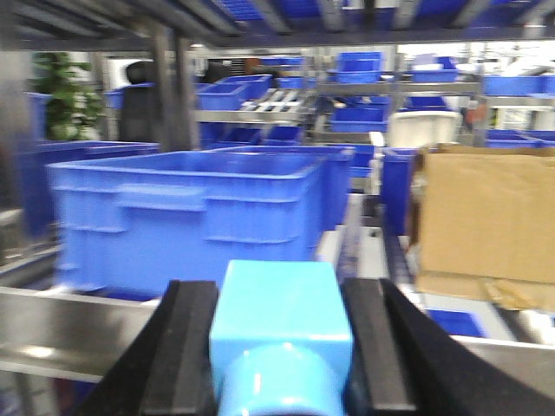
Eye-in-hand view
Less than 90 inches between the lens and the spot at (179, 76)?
yes

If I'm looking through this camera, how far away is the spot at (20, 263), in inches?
Roughly 24.9 inches from the viewpoint.

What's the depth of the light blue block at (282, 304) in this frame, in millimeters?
Somewhere near 103 millimeters.

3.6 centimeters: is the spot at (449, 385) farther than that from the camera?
yes

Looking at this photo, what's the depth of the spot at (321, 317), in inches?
That's 3.9 inches.

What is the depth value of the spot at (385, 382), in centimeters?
Maybe 8.3 centimeters.

